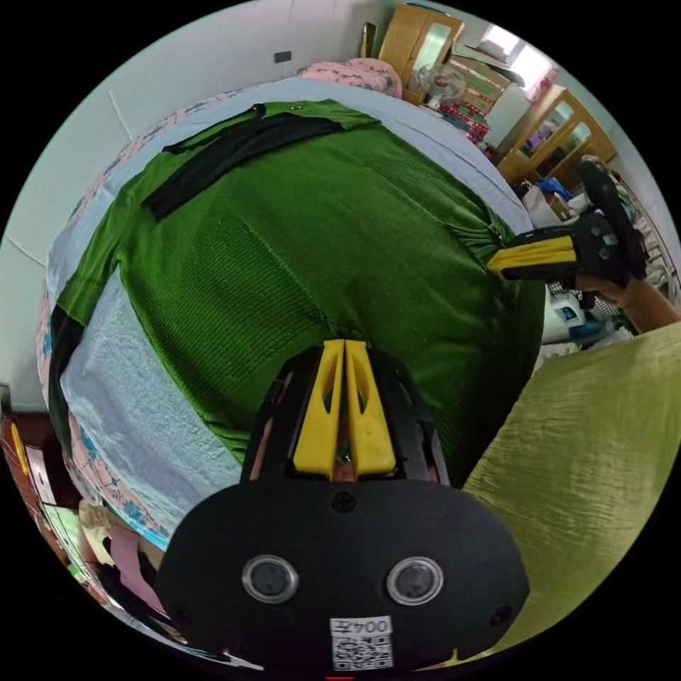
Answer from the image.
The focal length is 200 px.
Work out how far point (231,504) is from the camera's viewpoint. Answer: 4.3 centimeters
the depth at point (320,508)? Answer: 4.4 centimeters
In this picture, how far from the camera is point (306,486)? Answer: 4.9 centimeters
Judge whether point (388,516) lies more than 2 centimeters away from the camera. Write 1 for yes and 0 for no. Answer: 1
